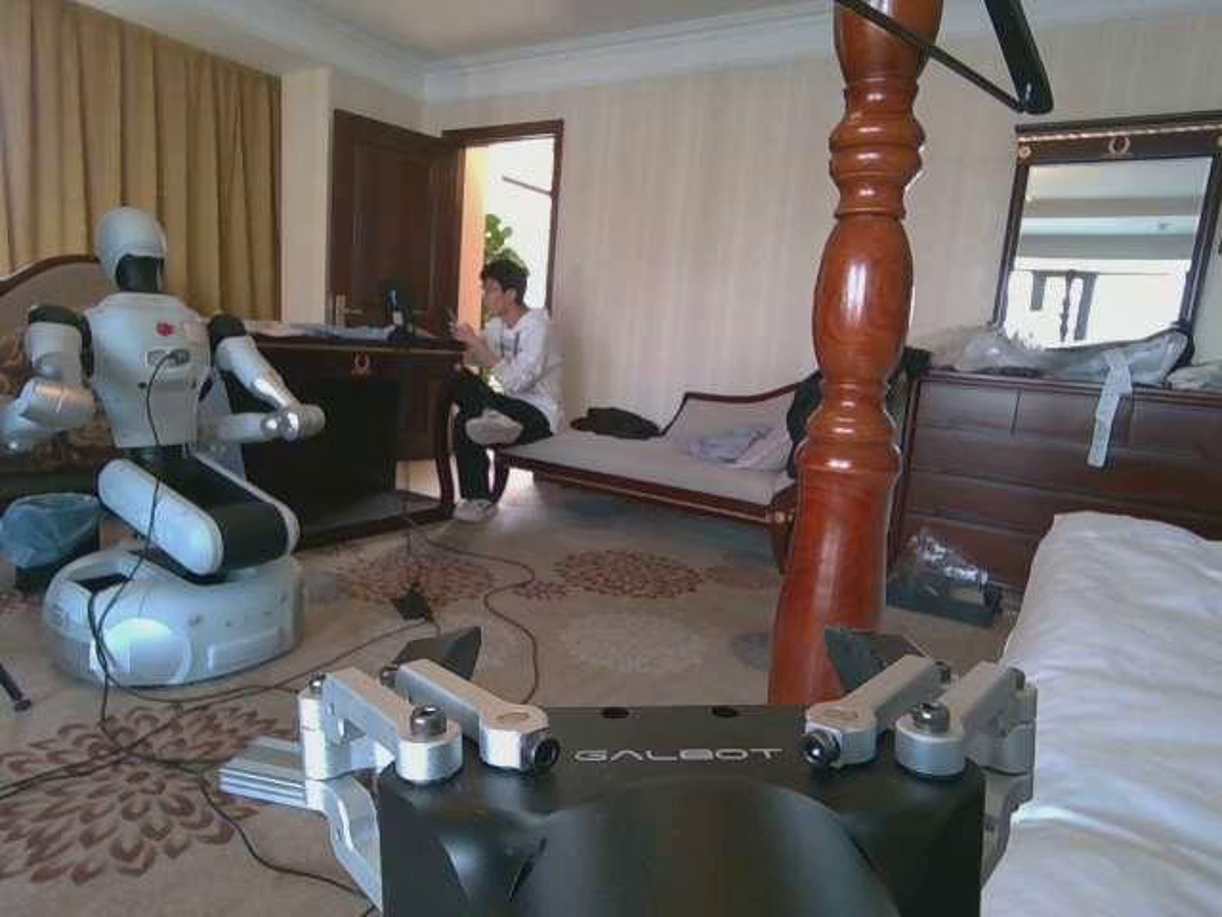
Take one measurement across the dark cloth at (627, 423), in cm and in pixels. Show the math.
Physical size: about 42.3 cm
Edges: (582, 417), (658, 428)
Apparent size = sqrt((658 - 582)^2 + (428 - 417)^2) = 77 px
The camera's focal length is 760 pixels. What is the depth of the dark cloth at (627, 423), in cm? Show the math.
Depth = focal length * physical size / apparent size = 760 * 42.3 / 77 = 417.5 cm
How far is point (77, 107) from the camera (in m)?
3.79
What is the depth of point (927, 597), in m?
2.81
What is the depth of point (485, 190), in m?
5.00
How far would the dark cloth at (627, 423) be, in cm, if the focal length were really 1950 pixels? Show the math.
Depth = focal length * physical size / apparent size = 1950 * 42.3 / 77 = 1071.2 cm
